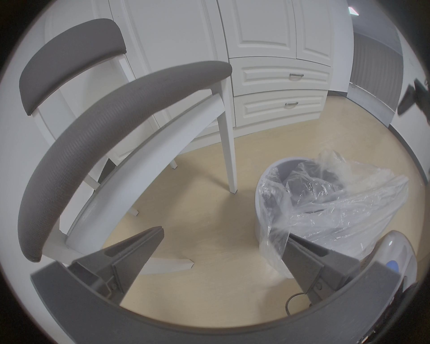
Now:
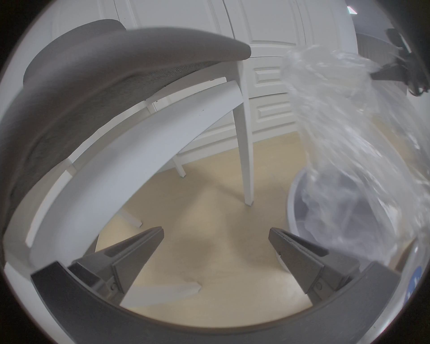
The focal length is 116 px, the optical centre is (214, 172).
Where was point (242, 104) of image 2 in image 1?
[224, 112]
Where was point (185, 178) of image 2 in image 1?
[176, 169]
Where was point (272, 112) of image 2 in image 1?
[259, 109]
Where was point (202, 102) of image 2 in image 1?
[191, 119]
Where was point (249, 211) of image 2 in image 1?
[233, 198]
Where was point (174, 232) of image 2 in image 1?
[168, 217]
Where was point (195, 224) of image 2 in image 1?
[187, 210]
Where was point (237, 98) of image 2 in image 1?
[220, 109]
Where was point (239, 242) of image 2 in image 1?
[225, 225]
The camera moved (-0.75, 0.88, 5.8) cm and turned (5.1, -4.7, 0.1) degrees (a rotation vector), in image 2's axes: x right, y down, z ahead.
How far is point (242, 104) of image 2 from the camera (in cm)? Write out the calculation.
Match in image 1: (224, 112)
Lens distortion: too large to triangulate
Depth: about 17.6 cm
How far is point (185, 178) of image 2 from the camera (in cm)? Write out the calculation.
Match in image 1: (176, 169)
Lens distortion: small
Corrected for the turn = (176, 169) rotated by (-5.1, 4.7, -0.1) degrees = (186, 179)
Shift in x = 186 - 185 = 1 px, too small to triangulate
Depth: about 59.4 cm
